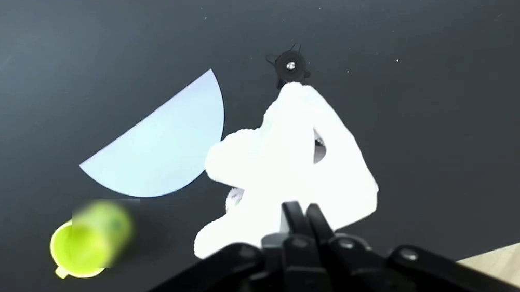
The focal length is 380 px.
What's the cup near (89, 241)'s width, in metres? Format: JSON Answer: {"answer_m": 0.082}
